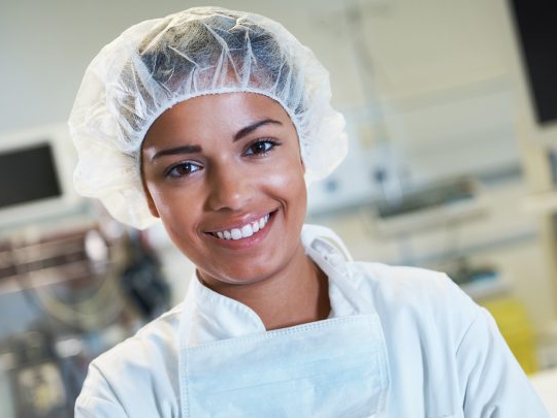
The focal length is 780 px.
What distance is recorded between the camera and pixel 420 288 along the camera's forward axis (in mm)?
1079

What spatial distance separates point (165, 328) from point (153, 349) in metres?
0.05

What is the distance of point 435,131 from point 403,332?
2320mm

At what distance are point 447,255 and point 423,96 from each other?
0.68 meters

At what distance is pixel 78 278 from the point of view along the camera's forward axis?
3014mm

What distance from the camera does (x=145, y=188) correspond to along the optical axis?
1.06 meters

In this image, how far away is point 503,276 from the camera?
2.99m

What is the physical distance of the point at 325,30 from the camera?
323 cm

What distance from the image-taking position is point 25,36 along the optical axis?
324cm

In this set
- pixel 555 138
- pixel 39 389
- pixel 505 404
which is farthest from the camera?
pixel 39 389

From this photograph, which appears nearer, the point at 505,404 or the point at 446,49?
the point at 505,404

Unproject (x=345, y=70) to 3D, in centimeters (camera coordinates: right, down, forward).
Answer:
(28, -58, 326)

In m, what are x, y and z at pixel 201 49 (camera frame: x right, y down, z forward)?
(-0.10, -0.20, 0.97)

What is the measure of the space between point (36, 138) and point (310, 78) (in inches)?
81.6

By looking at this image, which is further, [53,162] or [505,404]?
[53,162]

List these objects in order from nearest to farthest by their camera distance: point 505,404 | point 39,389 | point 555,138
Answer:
point 505,404
point 555,138
point 39,389

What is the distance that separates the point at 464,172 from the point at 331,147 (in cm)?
218

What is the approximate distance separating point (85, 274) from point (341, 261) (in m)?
2.07

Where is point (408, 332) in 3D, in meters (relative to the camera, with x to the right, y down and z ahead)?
(0.18, 0.17, 1.05)

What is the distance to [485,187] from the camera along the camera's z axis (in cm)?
329

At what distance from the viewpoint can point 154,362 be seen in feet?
3.36

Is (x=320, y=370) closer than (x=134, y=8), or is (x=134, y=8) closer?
(x=320, y=370)

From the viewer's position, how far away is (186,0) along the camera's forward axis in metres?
2.99
